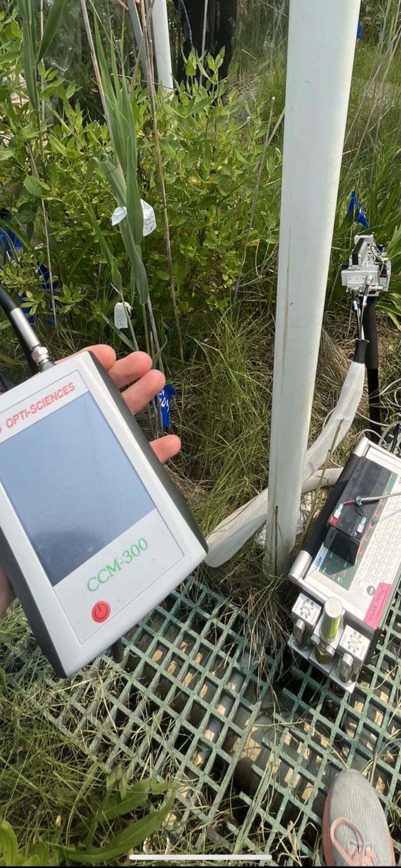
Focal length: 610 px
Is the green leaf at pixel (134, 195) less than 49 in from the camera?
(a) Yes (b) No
(a) Yes
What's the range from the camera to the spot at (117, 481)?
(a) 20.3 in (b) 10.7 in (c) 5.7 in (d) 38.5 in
(d) 38.5 in
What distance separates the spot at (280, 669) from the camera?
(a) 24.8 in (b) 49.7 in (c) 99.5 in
(b) 49.7 in
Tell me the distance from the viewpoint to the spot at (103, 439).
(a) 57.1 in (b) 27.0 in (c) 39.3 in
(c) 39.3 in
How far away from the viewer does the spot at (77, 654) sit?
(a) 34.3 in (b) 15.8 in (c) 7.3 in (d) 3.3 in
(a) 34.3 in
